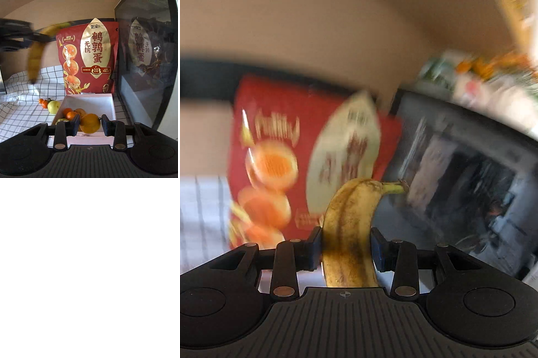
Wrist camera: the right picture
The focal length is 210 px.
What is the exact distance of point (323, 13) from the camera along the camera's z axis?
0.272 metres

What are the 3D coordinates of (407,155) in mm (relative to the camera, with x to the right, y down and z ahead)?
(88, -42, 363)

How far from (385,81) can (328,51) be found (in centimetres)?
15.1

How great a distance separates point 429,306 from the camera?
0.053 metres

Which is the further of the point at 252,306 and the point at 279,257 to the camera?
the point at 279,257

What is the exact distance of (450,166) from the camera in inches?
12.38

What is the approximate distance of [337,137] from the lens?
0.303 metres

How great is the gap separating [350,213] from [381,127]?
0.750 ft

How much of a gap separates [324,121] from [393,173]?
6.62 inches

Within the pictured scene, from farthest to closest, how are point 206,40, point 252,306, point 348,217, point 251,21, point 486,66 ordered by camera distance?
1. point 486,66
2. point 251,21
3. point 206,40
4. point 348,217
5. point 252,306

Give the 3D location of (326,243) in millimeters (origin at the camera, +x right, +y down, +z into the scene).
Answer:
(-20, 41, 125)

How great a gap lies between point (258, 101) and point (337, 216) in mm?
215

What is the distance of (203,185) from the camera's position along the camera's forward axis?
0.300 meters

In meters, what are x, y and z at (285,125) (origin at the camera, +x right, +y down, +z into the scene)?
(-0.102, -0.076, 0.269)

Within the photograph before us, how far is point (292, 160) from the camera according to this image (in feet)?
0.935

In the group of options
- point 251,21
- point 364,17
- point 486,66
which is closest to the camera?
point 251,21

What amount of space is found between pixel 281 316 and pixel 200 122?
1.117ft

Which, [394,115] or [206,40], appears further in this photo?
[394,115]

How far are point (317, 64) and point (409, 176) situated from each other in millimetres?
262

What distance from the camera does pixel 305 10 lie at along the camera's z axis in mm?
252

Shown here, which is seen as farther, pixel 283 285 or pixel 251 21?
pixel 251 21

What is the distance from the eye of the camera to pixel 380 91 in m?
0.429

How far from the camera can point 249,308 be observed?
0.047m
